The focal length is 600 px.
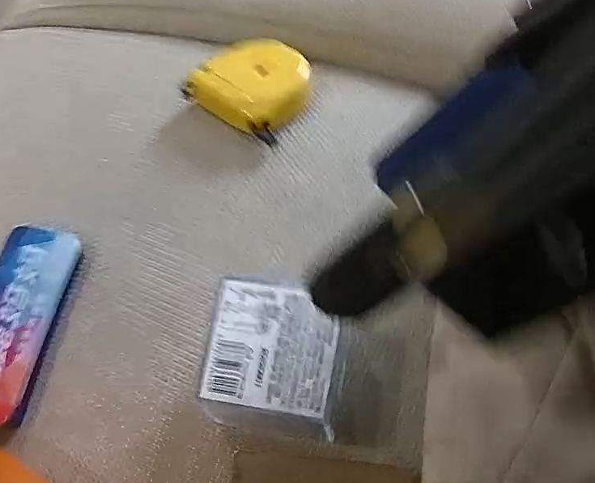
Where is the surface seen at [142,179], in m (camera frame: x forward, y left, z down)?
(0.272, 0.071, -0.030)

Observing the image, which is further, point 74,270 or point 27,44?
point 27,44

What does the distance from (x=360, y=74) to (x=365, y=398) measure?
0.154m

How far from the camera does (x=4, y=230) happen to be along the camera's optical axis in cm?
28.0

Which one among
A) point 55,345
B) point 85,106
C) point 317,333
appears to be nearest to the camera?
point 317,333

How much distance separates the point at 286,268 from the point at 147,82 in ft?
0.463

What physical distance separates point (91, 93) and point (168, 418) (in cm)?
19.0

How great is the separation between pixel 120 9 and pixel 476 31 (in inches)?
8.34

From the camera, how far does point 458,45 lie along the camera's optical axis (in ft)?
0.907

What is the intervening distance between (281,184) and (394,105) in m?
0.063

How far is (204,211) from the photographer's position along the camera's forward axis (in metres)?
0.255

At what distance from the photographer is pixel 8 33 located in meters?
0.382

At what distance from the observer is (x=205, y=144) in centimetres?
27.4

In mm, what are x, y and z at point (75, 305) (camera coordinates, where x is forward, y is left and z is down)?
(247, 95, 25)

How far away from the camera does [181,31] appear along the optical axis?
1.050 ft

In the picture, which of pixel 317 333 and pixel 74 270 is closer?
pixel 317 333

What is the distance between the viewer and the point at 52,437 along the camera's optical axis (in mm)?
218

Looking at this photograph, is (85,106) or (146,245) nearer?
(146,245)

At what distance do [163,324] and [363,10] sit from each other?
18.8cm

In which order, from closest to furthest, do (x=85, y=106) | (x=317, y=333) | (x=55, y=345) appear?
(x=317, y=333)
(x=55, y=345)
(x=85, y=106)

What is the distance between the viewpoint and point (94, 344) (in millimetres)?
236

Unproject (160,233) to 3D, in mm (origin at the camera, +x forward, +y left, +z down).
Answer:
(255, 58, -4)

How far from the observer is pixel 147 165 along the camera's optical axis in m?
0.276
